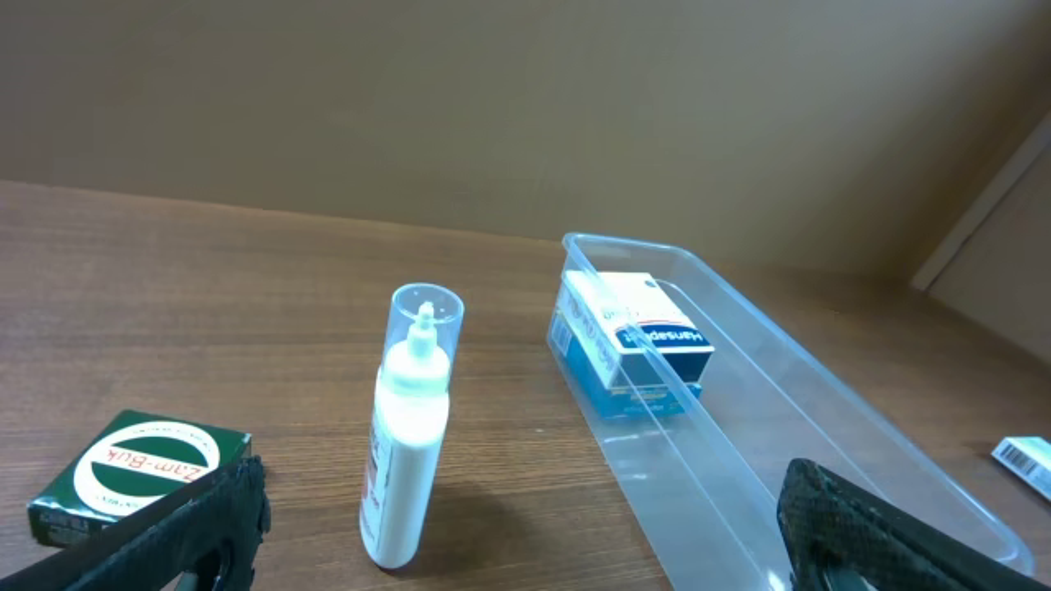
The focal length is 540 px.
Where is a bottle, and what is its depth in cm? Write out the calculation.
Location: (411, 404)
Opposite edges: (372, 421), (443, 431)
Apparent span = √((443 − 372)² + (431 − 421)²) = 72 px
Real span ≈ 3.0 cm
Depth = focal length × real span / apparent span = 540 × 3.0 / 72 = 22.5 cm
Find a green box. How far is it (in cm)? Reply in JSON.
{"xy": [151, 452], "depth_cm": 25.3}
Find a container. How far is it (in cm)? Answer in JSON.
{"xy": [698, 460], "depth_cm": 27.2}
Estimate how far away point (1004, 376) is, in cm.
68.8
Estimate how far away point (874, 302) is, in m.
0.810
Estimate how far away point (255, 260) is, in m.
0.470
